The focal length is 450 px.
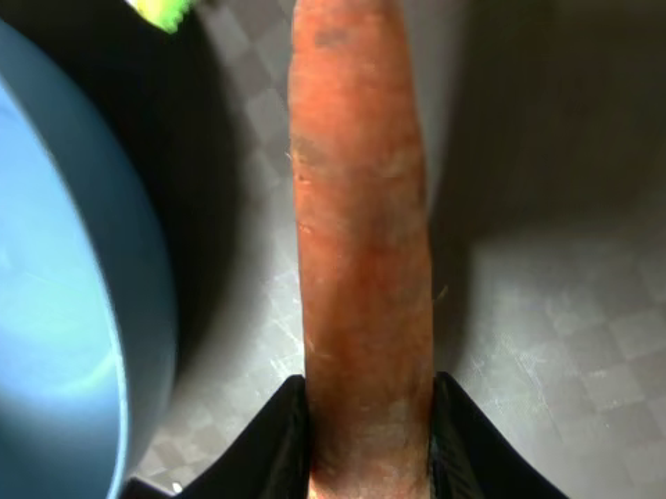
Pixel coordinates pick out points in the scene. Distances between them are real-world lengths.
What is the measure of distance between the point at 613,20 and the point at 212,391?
16.4cm

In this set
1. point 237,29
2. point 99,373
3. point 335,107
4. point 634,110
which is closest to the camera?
point 335,107

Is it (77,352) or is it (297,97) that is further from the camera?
(77,352)

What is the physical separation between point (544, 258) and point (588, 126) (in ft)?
0.11

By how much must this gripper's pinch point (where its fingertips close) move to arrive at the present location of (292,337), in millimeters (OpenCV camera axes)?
(-18, -5, 54)

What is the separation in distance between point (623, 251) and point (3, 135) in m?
0.20

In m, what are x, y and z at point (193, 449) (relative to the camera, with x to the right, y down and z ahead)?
(-0.054, 0.079, 0.179)

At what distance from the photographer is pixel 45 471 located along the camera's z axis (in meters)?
0.19

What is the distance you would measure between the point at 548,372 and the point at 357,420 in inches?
2.95

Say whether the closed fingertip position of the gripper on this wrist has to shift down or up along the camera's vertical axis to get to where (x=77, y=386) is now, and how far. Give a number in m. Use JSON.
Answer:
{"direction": "down", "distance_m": 0.022}

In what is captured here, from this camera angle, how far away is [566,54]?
0.10 m

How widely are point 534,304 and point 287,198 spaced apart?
0.08 m

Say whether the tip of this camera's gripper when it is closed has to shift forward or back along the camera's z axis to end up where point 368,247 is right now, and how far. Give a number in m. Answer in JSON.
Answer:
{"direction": "back", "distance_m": 0.020}

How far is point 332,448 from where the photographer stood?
79 mm

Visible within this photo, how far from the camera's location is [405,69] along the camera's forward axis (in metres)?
0.08

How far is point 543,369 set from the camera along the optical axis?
0.410ft

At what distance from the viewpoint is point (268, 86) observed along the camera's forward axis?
0.13 meters

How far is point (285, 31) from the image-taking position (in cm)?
12.1

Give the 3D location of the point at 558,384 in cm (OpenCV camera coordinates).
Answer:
(6.4, 3.9, 12.5)

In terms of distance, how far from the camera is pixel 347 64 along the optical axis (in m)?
0.07

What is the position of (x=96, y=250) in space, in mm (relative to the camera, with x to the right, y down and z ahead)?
(-52, 0, 101)

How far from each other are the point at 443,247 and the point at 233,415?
3.95 inches

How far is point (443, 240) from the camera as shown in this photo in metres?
0.12

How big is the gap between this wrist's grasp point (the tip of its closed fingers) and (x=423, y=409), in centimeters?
2.0

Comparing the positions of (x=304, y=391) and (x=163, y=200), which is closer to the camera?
(x=304, y=391)

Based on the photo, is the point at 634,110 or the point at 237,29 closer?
the point at 634,110

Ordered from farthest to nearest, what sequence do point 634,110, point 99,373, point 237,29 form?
point 99,373
point 237,29
point 634,110
